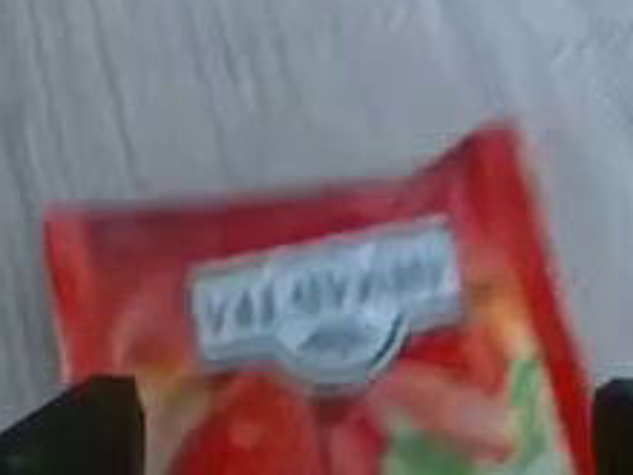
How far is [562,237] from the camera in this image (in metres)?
0.131

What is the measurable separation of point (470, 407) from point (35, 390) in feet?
0.180

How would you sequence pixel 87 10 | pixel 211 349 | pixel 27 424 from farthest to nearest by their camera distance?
pixel 87 10
pixel 211 349
pixel 27 424

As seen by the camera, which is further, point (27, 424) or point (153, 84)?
point (153, 84)

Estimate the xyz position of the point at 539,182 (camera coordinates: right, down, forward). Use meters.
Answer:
(0.031, -0.008, 0.133)

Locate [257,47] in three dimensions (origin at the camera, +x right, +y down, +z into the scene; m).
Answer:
(-0.009, -0.028, 0.135)

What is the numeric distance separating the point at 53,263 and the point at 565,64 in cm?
8.0

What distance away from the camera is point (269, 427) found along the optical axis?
113mm

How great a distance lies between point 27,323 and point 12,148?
0.081 ft

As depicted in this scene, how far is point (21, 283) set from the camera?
121mm

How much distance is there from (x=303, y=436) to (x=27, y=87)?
0.062m

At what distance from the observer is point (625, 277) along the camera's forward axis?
0.131m

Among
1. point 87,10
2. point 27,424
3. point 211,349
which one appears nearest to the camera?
point 27,424

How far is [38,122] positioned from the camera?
128 millimetres

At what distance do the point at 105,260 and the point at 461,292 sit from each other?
46mm

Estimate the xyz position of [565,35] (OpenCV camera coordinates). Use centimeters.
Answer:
(3.7, -3.0, 14.2)

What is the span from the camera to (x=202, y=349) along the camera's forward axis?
0.114 m

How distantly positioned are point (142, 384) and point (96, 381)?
0.014 m

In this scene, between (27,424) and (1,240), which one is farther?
(1,240)

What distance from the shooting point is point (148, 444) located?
0.110 metres

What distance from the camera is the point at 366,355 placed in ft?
0.380

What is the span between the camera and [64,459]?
0.256ft

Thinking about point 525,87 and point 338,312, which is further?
point 525,87
